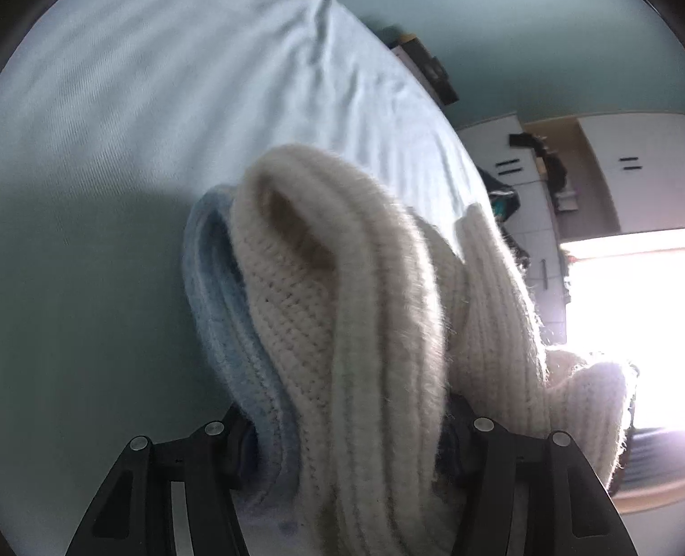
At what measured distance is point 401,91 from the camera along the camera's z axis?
0.937 feet

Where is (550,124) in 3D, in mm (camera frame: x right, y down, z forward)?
(1237, -960, 1122)

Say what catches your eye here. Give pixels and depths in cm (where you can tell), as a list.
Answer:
- bright window (637, 323)
- light blue bed sheet (141, 121): 7.7 cm
- pale blue band (218, 293)

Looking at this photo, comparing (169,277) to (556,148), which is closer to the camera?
(169,277)

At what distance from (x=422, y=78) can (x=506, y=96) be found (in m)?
0.54

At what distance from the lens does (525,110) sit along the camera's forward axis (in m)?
1.11

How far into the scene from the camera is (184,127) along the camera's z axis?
9.2cm

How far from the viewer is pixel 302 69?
0.499ft

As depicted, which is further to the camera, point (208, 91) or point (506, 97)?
point (506, 97)

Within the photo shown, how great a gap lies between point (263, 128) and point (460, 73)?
141.8 cm

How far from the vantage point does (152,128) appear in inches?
3.17

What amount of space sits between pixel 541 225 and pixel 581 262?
0.43m

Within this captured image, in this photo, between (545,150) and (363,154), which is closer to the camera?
(363,154)

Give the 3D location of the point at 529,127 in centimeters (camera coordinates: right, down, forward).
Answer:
(112.2, -95.1, 122.0)

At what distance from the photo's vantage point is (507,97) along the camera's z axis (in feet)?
3.50

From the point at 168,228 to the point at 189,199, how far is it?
1.4 centimetres

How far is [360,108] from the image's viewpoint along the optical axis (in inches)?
7.98

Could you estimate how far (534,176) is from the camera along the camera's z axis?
1.07 metres
